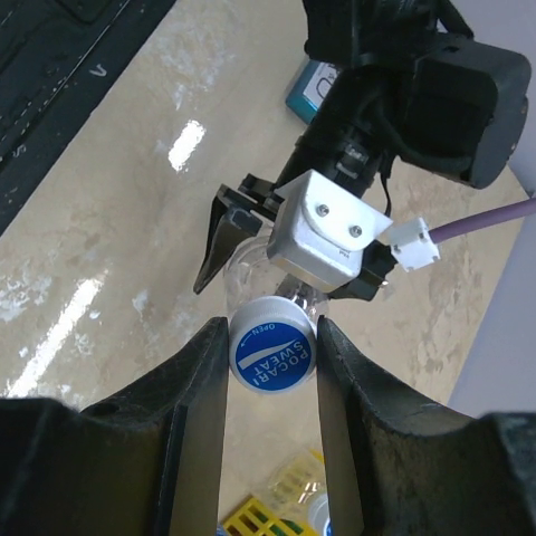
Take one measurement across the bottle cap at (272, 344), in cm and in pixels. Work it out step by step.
True size ≈ 3.1 cm
Endpoints: (272, 295), (272, 392)
Size in the image = 392 - 295 = 97 px
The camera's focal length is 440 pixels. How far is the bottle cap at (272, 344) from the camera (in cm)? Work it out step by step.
Distance = focal length · true size / size in the image = 440 · 3.1 / 97 = 14.1 cm
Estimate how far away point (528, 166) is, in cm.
83.2
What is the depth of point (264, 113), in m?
0.526
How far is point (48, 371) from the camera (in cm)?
42.0
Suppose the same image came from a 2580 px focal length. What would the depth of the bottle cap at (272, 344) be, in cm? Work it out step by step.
Distance = focal length · true size / size in the image = 2580 · 3.1 / 97 = 82.5 cm
